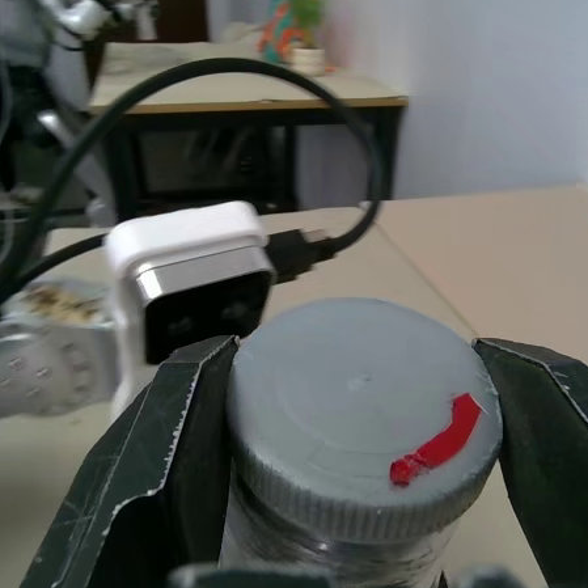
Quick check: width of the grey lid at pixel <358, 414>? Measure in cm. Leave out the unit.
4.3
